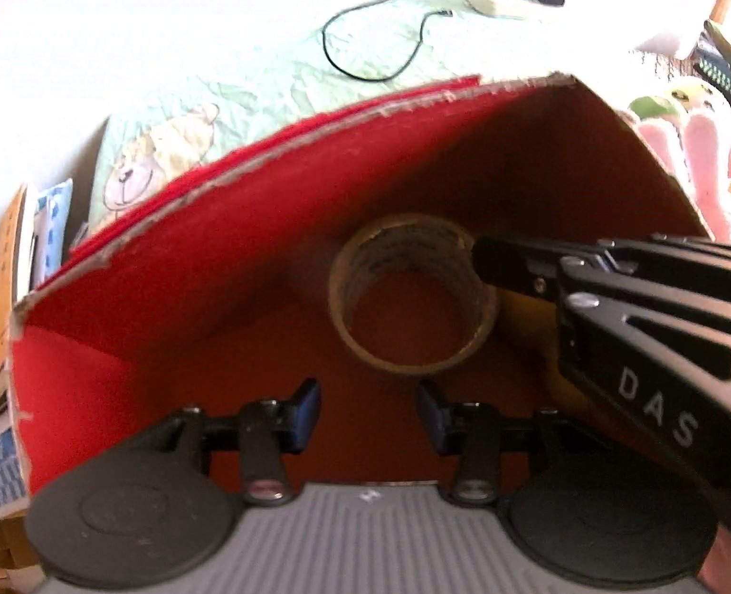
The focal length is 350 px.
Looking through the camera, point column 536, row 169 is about 18.6 centimeters away.
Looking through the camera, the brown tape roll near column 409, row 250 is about 20.5 centimeters away.
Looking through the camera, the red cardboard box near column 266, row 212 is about 14.0 centimeters away.
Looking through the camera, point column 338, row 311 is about 16.5 centimeters away.
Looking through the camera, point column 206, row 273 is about 15.8 centimeters away.
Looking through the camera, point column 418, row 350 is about 21.2 centimeters away.
